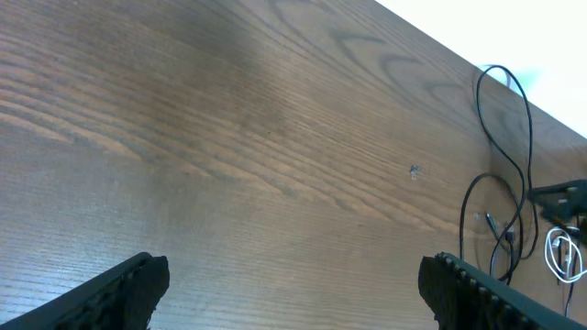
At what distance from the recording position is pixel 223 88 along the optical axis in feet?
1.152

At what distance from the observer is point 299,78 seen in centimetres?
40.2

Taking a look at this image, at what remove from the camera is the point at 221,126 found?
344 millimetres

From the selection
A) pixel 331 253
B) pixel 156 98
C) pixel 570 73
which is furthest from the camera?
pixel 570 73

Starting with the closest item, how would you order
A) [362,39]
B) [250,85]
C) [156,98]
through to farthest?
[156,98], [250,85], [362,39]

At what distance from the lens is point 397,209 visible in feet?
1.499

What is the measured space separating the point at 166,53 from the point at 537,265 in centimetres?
79.5

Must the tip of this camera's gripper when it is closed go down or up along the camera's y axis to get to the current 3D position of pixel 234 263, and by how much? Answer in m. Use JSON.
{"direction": "down", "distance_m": 0.076}

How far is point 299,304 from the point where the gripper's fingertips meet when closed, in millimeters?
301

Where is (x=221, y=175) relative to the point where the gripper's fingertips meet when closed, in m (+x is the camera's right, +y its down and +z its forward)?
(-0.083, -0.022, 0.242)

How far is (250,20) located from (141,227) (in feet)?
0.910

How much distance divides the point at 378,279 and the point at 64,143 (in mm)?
408

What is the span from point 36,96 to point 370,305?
44.9cm

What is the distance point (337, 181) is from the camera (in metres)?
0.410

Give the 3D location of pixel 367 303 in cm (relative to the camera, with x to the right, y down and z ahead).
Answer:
(9.9, 19.1, 40.9)

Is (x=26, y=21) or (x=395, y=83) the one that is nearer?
(x=26, y=21)

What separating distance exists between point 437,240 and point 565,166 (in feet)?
1.722

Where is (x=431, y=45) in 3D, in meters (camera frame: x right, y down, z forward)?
(0.251, -0.221, 0.546)

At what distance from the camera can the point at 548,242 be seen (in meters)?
0.654

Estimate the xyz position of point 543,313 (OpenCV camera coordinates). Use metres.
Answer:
(0.051, 0.030, 0.060)

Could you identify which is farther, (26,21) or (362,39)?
(362,39)

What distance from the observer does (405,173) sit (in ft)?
1.554

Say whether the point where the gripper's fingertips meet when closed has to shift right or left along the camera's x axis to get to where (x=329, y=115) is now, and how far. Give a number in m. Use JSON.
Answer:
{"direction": "right", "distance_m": 0.049}

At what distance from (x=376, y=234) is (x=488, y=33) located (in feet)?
1.351

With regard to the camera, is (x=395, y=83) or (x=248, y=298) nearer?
(x=248, y=298)

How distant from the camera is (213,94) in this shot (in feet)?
1.129

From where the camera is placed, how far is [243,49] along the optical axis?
1.209ft
